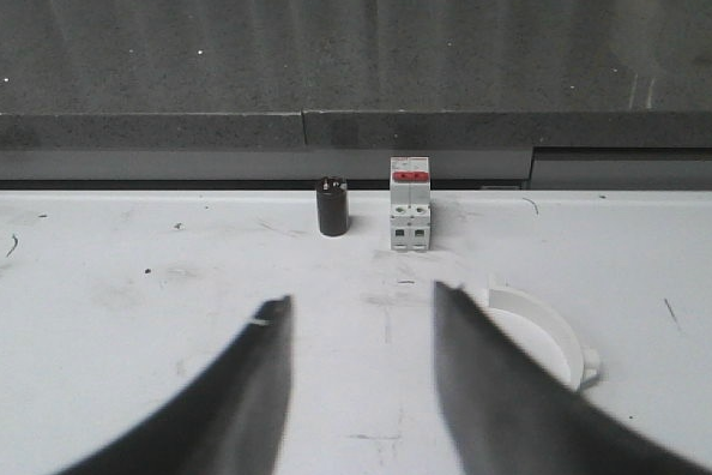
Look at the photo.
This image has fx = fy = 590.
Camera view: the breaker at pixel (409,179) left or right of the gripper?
right
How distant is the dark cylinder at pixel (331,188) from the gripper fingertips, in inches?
16.9
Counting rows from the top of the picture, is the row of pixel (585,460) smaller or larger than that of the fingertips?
larger
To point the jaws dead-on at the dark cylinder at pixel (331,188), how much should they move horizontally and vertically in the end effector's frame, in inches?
left by 1.1, down by 5.1
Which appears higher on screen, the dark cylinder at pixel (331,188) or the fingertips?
the dark cylinder at pixel (331,188)
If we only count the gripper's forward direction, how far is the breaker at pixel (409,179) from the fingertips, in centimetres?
38.4
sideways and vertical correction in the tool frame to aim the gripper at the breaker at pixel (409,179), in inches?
right by 1.6, down by 4.4
